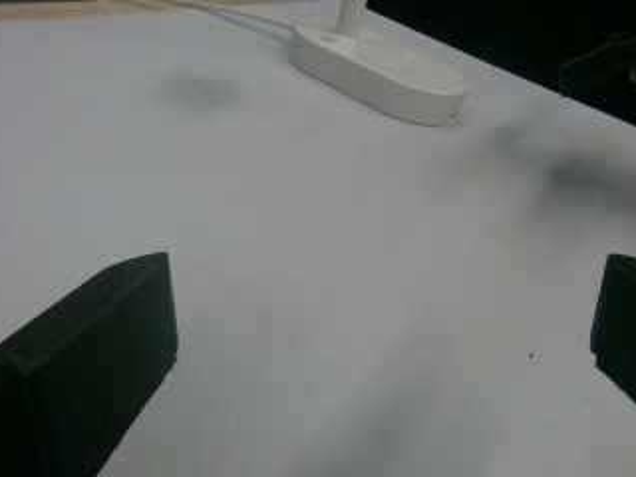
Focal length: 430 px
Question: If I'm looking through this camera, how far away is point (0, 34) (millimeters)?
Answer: about 336 mm

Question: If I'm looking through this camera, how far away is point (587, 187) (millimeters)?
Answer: about 347 mm

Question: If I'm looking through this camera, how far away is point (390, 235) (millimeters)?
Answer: about 251 mm

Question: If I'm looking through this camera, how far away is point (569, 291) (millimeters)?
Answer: about 244 mm

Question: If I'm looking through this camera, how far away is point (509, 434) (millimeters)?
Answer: about 171 mm

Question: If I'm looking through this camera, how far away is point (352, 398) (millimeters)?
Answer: about 171 mm

